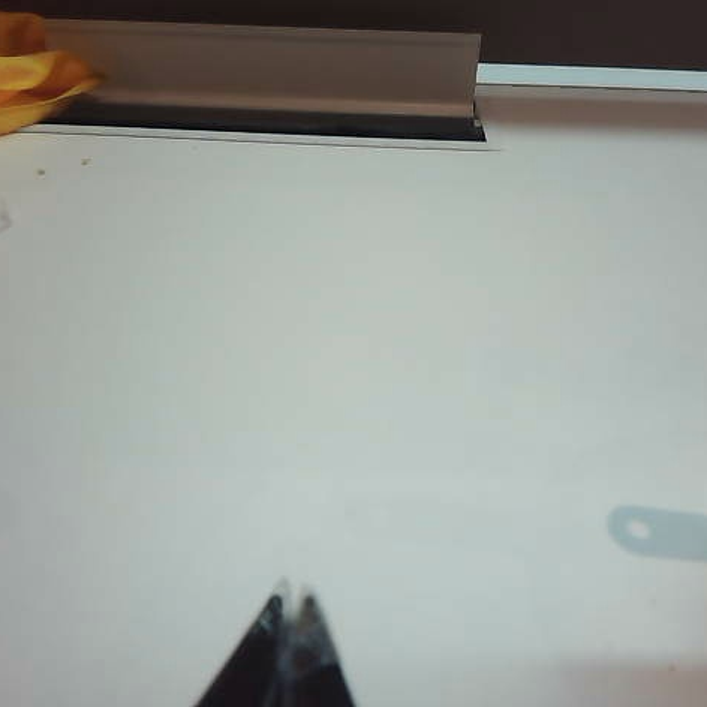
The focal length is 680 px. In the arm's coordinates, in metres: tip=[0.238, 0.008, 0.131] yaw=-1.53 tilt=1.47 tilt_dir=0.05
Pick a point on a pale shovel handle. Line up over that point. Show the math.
Pale shovel handle: at (674, 532)
Spot straight below the gripper: below the picture
Gap right in the picture ~ 0.122 m
Gap up in the picture ~ 0.110 m
Picture right, in the arm's axes = (cos(yaw), sin(yaw)) = (cos(-1.53), sin(-1.53)) = (0.041, -0.999)
Picture up, in the arm's axes = (-sin(yaw), cos(yaw)) = (0.999, 0.041)
Move = gap right * picture right + gap up * picture up = 0.122 * (0.041, -0.999) + 0.110 * (0.999, 0.041) = (0.115, -0.117) m
Goal = tip + move = (0.238, 0.008) + (0.115, -0.117) = (0.353, -0.109) m
Distance to move = sqrt(0.115**2 + (-0.117)**2) = 0.164 m
Lined up already (within 0.02 m)? 0.164 >= 0.02, so no
